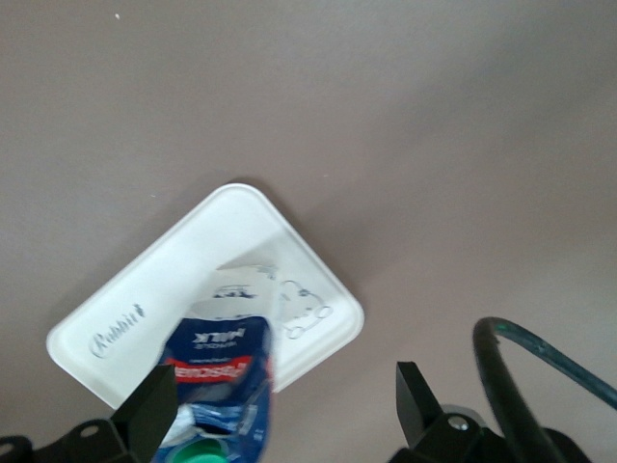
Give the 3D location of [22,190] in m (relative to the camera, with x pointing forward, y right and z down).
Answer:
(0.367, -0.286, -0.042)

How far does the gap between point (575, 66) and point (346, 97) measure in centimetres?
21.4

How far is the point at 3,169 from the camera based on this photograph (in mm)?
360

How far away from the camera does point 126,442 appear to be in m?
0.11

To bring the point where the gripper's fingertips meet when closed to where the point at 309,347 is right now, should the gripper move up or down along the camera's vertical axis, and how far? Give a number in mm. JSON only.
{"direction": "down", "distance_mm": 73}

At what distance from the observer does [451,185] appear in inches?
14.87

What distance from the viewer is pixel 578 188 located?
1.254 feet

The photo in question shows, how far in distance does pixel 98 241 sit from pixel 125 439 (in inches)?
12.81

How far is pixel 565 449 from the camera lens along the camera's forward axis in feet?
0.30

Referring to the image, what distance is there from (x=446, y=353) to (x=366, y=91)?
1.028ft

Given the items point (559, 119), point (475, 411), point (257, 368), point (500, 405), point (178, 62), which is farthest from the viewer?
point (475, 411)

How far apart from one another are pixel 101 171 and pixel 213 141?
115mm

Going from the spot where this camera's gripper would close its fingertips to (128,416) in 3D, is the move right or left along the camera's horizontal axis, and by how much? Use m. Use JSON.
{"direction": "left", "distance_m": 0.045}

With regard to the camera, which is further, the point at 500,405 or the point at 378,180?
the point at 378,180

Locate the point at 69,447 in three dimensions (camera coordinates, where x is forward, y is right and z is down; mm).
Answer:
(97, -63, 56)

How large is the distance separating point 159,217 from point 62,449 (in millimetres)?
305

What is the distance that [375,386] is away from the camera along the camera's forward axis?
45.7cm

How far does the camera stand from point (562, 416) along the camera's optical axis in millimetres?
481

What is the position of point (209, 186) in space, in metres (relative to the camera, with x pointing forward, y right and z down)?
(0.371, -0.101, -0.046)

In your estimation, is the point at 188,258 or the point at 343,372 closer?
the point at 188,258

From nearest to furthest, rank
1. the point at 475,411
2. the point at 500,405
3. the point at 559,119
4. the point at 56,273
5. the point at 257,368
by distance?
the point at 500,405 < the point at 257,368 < the point at 559,119 < the point at 56,273 < the point at 475,411

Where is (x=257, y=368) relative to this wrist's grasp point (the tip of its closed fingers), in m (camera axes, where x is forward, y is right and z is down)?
(0.075, -0.023, 0.028)

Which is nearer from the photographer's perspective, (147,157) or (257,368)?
(257,368)

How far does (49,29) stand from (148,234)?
19.9 cm

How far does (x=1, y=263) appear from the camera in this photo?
0.39m

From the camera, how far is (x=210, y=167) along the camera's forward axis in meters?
0.36

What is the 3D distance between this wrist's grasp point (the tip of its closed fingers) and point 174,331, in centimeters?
14.7
